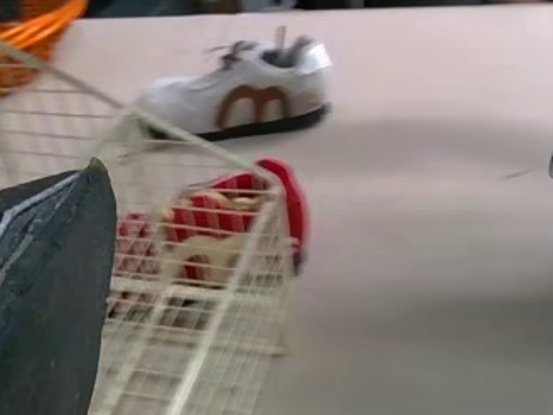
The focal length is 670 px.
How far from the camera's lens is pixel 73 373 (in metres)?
0.080

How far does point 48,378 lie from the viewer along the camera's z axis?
7.2 cm

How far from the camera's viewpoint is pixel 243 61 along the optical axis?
0.493 meters

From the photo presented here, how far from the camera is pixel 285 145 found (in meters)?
0.509

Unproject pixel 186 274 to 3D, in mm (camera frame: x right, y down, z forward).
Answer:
(-49, 35, 372)

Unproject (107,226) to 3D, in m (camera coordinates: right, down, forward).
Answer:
(-0.024, 0.003, 0.097)

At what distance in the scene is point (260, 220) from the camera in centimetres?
28.2

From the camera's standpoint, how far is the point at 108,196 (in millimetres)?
96

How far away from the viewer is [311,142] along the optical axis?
50.9cm

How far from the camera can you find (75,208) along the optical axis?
0.082 metres

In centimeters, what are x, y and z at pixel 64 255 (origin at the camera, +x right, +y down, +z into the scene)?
(-2.4, 0.5, 7.8)

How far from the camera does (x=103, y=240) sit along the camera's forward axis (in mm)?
95
